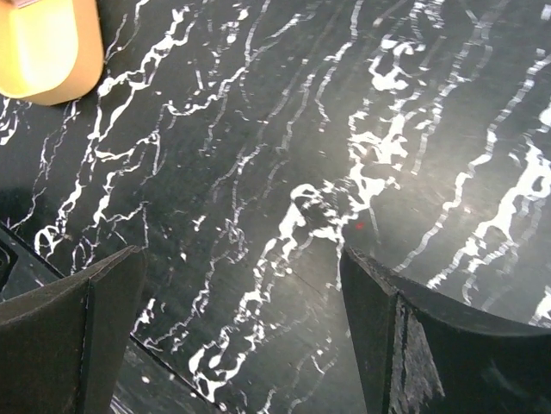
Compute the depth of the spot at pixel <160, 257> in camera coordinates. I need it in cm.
34.5 centimeters
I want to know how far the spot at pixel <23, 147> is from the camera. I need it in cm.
37.5 centimeters
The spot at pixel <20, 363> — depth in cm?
6.8 centimeters
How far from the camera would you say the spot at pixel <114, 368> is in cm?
11.5 centimeters
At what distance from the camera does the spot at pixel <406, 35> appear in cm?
29.4 centimeters
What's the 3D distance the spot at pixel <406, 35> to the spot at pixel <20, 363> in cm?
31.7 centimeters
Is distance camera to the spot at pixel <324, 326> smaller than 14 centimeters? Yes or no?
no
